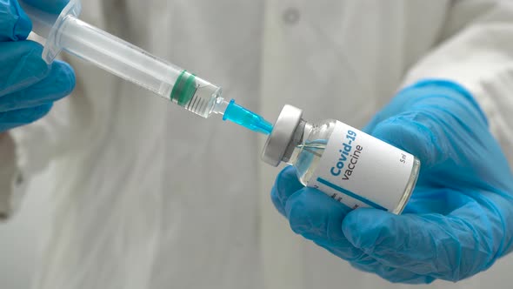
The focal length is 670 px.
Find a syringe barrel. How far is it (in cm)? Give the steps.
Position in the image: (116, 56)
Edge pixels: (58, 28), (174, 83)
Apparent size = sqrt((174 - 58)**2 + (83 - 28)**2) = 128 px
Physical size ~ 4.4 cm
Distance = focal length * physical size / apparent size = 670 * 4.4 / 128 = 23.0 cm
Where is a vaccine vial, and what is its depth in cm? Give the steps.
Position in the image: (343, 161)
Edge pixels: (270, 133), (411, 191)
Apparent size = sqrt((411 - 270)**2 + (191 - 133)**2) = 152 px
Physical size ~ 4.8 cm
Distance = focal length * physical size / apparent size = 670 * 4.8 / 152 = 21.2 cm
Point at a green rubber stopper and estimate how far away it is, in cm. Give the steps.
Position in the image: (183, 89)
Edge pixels: (178, 104), (189, 73)
Apparent size = sqrt((189 - 178)**2 + (104 - 73)**2) = 33 px
Physical size ~ 1.1 cm
Distance = focal length * physical size / apparent size = 670 * 1.1 / 33 = 22.3 cm
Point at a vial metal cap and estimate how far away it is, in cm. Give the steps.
Position in the image: (281, 135)
Edge pixels: (268, 163), (295, 107)
Apparent size = sqrt((295 - 268)**2 + (163 - 107)**2) = 62 px
Physical size ~ 2.0 cm
Distance = focal length * physical size / apparent size = 670 * 2.0 / 62 = 21.6 cm
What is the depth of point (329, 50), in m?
0.292
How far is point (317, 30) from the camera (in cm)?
29.2
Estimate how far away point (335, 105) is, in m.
0.295
